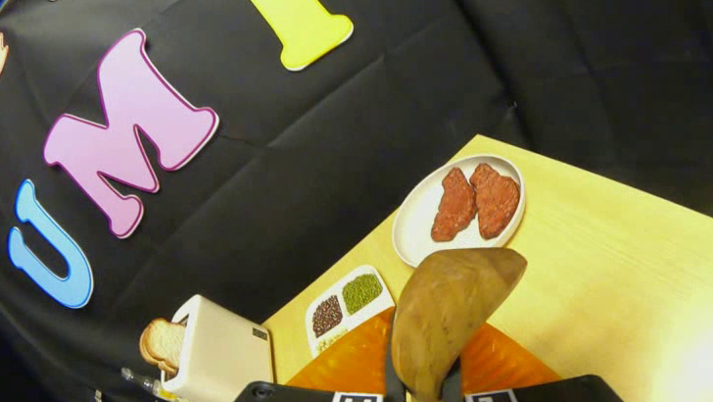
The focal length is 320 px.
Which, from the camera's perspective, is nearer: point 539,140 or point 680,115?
point 680,115

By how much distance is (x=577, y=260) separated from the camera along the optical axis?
25.9cm

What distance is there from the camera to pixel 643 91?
43.5 cm

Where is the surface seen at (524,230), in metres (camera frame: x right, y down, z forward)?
(0.199, 0.045, 0.336)

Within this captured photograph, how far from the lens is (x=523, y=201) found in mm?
335

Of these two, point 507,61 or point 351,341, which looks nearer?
point 351,341

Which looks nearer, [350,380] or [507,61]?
[350,380]

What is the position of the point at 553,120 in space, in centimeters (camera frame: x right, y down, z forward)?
(51.7, -23.9, 68.1)

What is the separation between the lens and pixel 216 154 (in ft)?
1.835

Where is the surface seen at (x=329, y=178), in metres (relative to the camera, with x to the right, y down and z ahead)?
(-0.057, -0.051, 0.650)

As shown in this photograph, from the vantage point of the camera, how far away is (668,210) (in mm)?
199

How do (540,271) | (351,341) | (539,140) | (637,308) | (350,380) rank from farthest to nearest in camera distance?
(539,140), (540,271), (637,308), (351,341), (350,380)

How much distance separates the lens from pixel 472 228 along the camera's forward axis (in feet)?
1.289

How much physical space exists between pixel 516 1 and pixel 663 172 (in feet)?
2.117

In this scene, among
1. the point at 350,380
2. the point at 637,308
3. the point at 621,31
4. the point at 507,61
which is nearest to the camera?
the point at 350,380

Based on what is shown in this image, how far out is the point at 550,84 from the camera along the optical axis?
0.607 m

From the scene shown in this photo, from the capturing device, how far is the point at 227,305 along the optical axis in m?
0.650

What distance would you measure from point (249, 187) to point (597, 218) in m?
0.583

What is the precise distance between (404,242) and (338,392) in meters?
0.394

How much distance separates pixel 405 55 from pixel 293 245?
0.533 metres

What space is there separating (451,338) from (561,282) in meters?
0.251

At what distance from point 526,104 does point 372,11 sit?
0.486 m

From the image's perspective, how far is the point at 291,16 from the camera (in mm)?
518
